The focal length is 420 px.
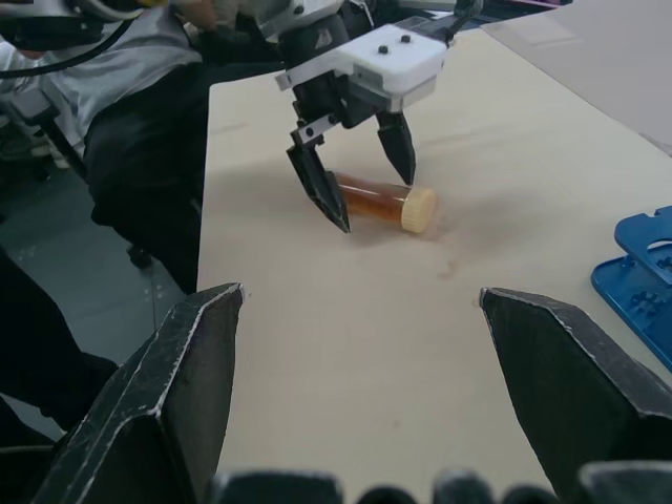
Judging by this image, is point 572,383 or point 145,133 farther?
point 145,133

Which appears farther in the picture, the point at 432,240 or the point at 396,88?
the point at 432,240

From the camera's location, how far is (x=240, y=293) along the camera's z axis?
99mm

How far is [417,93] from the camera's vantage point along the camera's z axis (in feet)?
0.775

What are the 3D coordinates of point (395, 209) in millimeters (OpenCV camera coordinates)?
(47, -31, 303)

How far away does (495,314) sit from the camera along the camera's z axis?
0.096 meters

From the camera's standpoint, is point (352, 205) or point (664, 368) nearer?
point (664, 368)

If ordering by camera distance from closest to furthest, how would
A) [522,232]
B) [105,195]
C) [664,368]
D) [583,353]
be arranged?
[583,353] < [664,368] < [522,232] < [105,195]

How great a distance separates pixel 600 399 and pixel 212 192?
1.199ft

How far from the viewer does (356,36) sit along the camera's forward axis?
0.271m

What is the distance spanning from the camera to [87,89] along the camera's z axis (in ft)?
3.051

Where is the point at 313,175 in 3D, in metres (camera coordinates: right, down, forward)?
(-0.012, -0.051, 0.282)

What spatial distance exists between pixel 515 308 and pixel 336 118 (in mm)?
215

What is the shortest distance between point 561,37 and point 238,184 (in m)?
0.466

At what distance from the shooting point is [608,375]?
0.062 meters

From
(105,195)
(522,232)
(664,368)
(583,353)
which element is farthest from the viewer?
(105,195)

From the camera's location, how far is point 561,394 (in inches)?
2.80

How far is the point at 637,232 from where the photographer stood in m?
0.222

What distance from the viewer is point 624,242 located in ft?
0.721

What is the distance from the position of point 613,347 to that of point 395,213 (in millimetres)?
241

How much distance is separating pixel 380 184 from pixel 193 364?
0.267 m

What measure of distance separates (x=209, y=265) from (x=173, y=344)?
0.262 m

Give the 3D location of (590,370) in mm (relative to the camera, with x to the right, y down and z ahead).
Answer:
(41, 19, 64)
